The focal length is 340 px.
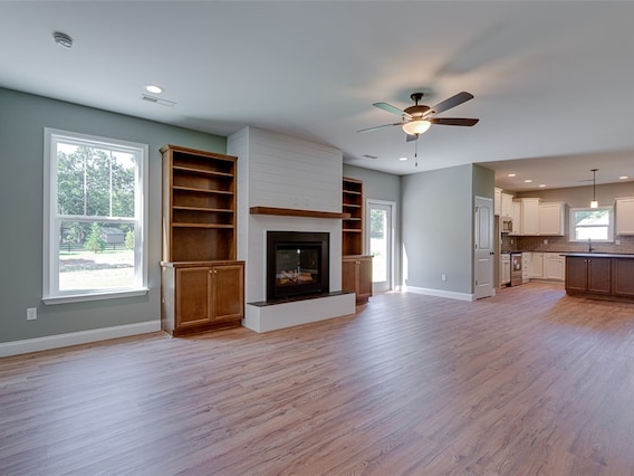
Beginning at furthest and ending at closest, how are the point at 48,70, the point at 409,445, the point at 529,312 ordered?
the point at 529,312, the point at 48,70, the point at 409,445

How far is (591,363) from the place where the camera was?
356cm

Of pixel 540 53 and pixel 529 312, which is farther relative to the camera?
pixel 529 312

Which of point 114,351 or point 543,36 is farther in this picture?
point 114,351

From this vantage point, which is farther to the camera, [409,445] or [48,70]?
[48,70]

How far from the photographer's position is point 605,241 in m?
9.39

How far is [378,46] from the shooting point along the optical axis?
109 inches

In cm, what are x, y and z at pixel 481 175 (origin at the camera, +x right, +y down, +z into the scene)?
(345, -130, 730)

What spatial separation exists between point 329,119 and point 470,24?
7.20ft

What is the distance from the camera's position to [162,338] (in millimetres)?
4234

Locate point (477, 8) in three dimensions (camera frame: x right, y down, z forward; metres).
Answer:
(1.06, -1.52, 2.30)

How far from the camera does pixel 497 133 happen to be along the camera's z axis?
503cm

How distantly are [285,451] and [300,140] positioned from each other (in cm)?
438

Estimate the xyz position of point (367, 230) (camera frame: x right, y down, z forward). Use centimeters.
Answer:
(113, -16, 769)

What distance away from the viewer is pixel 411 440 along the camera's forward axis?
7.18 feet

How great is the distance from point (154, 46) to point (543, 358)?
15.6 ft

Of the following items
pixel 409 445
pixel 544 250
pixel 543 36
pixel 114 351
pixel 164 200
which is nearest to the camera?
pixel 409 445

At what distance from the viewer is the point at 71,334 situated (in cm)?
388

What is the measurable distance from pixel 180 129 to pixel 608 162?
25.8 feet

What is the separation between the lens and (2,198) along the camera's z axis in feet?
11.5

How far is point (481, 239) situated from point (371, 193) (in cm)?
251

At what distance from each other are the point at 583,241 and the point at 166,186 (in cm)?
1079

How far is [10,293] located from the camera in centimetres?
355
